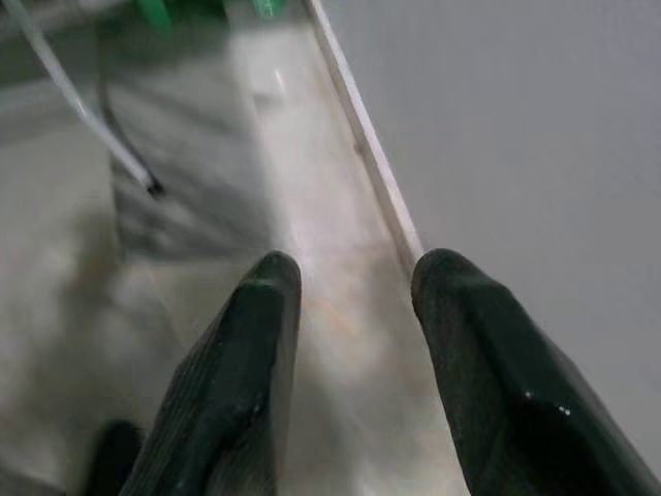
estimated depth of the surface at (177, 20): 96 centimetres
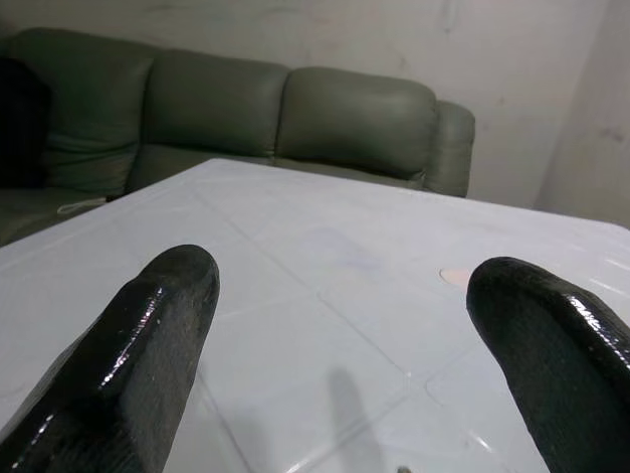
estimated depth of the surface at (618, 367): 6 centimetres
